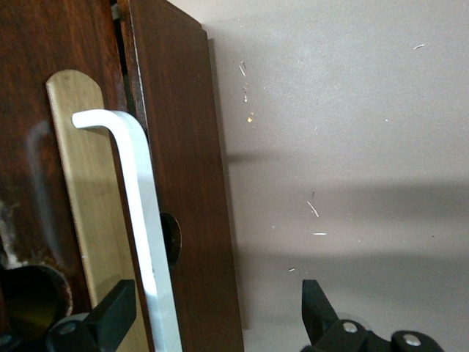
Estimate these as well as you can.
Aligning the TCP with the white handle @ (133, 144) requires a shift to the left.
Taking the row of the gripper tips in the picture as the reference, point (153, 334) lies below it.
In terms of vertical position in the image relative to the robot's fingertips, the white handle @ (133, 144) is further up.
